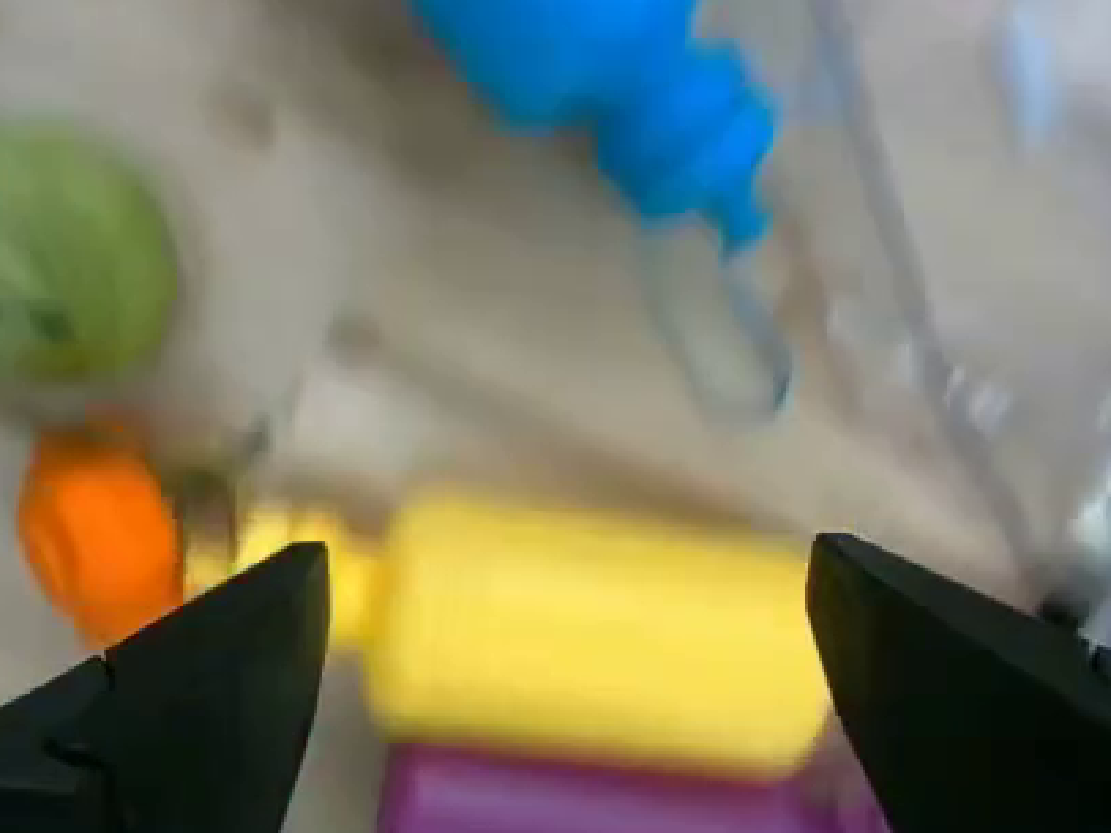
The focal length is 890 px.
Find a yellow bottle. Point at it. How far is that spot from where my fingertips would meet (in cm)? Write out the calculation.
Where the fingertips would meet: pixel (594, 589), depth ≈ 10.9 cm
Yellow bottle: pixel (574, 634), depth ≈ 26.1 cm
Forward = object depth - fingertip depth = 26.1 - 10.9 = 15.2 cm
Right of the fingertips ≈ 0.9 cm
Down from the fingertips ≈ 3.9 cm
Straight-line distance = √(forward² + right² + down²) = √(15.2² + 0.9² + 3.9²) = 15.7 cm
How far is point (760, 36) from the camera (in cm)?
28.4
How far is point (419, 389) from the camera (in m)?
0.300
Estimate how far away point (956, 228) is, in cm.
30.2
